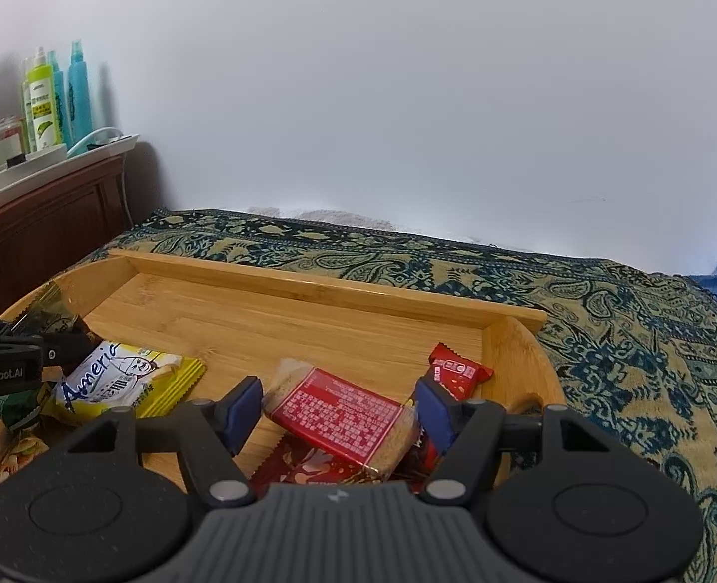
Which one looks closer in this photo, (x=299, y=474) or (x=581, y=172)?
(x=299, y=474)

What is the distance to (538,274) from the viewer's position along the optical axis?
0.332 meters

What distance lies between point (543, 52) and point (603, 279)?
0.261 metres

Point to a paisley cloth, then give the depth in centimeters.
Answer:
(618, 325), 25.1 centimeters

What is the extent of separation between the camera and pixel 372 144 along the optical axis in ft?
1.423

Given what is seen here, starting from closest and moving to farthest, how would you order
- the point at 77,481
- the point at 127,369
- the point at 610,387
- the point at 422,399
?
the point at 77,481
the point at 422,399
the point at 127,369
the point at 610,387

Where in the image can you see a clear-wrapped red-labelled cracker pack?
[344,418]

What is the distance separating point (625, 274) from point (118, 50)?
80.0cm

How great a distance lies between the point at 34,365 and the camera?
0.396 ft

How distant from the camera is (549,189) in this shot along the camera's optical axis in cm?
40.3

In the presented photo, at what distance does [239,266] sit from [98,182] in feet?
1.082

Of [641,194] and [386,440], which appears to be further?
[641,194]

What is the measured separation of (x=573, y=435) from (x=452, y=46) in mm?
418

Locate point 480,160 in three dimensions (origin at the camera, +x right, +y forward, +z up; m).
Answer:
(0.147, 0.410, 0.156)

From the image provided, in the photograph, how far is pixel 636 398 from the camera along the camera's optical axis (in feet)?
0.607

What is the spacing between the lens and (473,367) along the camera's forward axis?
0.185 metres

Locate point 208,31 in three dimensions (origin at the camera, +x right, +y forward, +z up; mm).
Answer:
(-201, 390, 360)

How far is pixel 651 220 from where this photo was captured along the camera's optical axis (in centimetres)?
37.6

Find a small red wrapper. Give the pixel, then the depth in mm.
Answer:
(456, 370), 182 mm

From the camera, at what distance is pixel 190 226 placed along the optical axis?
1.426 ft
